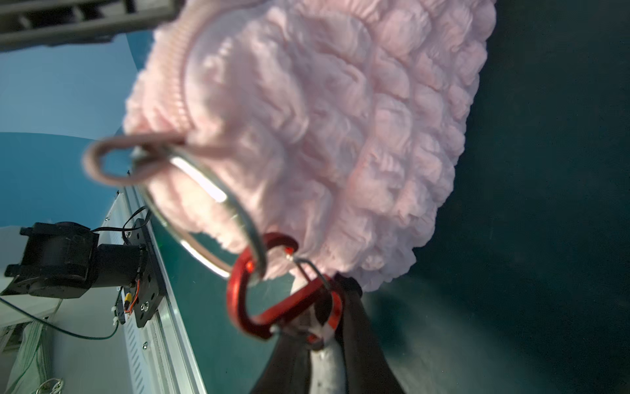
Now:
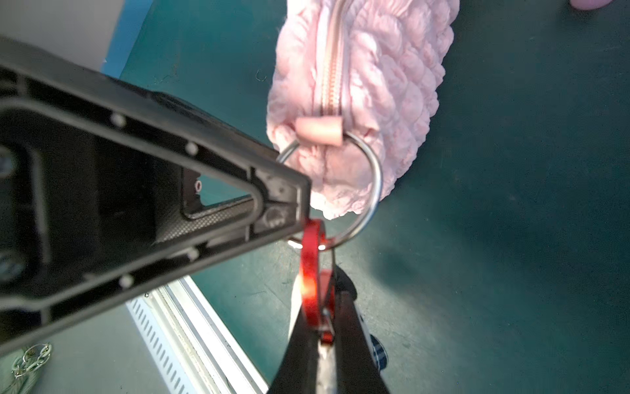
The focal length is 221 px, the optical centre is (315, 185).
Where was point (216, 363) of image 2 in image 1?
out of view
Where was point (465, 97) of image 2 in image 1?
[521, 142]
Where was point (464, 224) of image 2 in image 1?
[537, 333]
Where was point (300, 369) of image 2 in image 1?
on the gripper
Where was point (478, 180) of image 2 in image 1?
[554, 264]
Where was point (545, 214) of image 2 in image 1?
out of view
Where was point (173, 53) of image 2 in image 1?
hidden
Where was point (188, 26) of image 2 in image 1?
hidden
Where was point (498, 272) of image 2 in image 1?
out of view
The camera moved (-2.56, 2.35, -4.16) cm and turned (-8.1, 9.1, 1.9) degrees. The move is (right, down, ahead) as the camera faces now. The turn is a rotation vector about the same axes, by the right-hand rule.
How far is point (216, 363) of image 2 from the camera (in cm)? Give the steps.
Match in image 1: out of view, so can't triangulate
Depth: about 28.7 cm
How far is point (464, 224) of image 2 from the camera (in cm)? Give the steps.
Match in image 1: (537, 333)
Lens distortion: small, but non-square pixels can throw off triangulation
Depth: about 19.8 cm
